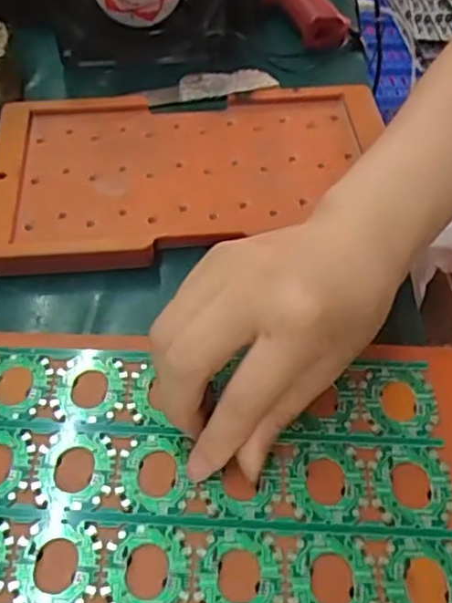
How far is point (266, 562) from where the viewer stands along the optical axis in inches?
9.22

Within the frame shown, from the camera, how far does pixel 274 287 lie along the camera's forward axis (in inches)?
9.02

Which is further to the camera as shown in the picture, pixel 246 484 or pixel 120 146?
pixel 120 146

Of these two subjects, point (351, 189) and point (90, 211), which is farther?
point (90, 211)

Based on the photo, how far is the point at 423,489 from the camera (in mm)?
255

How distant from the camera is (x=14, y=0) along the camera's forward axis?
474mm

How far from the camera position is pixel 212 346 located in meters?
0.23

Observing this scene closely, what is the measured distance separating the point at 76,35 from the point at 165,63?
0.07 metres

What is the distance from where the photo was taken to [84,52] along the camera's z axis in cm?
46.2

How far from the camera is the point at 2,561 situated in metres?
0.23

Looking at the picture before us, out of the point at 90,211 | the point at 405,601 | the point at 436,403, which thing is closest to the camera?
the point at 405,601

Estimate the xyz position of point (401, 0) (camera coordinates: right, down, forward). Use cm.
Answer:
(29.9, -51.3, 113.5)

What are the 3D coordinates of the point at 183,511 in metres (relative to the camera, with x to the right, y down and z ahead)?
(-0.017, 0.083, 0.246)

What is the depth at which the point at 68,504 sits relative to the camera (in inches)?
9.67

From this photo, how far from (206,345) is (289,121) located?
9.16 inches

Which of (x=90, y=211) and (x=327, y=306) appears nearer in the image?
(x=327, y=306)

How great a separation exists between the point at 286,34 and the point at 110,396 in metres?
0.34

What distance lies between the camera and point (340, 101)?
42.6cm

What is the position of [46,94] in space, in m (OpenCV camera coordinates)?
(-0.129, -0.148, 0.462)

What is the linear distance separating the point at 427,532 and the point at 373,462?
1.31 inches

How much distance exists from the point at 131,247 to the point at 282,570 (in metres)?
0.18

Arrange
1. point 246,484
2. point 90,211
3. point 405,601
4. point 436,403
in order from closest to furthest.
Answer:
point 405,601 → point 246,484 → point 436,403 → point 90,211

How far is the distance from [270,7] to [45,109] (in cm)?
20.2
